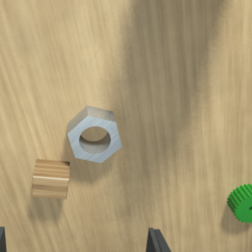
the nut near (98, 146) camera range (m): 0.249
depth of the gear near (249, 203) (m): 0.293
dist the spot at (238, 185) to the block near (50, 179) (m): 0.181
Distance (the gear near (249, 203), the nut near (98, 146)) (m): 0.153
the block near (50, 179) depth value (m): 0.237
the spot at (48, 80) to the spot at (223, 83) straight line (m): 0.139
